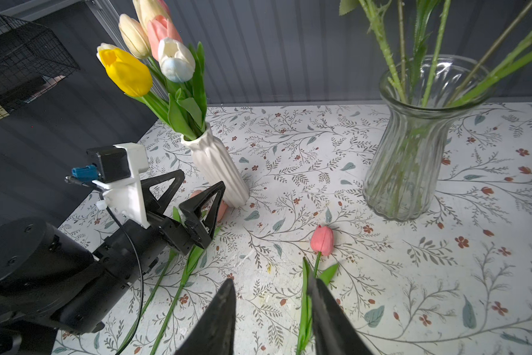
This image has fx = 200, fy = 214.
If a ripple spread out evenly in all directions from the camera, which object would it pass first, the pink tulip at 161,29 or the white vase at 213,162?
the pink tulip
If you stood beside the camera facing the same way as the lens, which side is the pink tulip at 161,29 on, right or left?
left
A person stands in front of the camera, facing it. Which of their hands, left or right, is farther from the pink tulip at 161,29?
left
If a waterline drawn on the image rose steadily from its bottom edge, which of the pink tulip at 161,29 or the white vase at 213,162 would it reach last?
the pink tulip
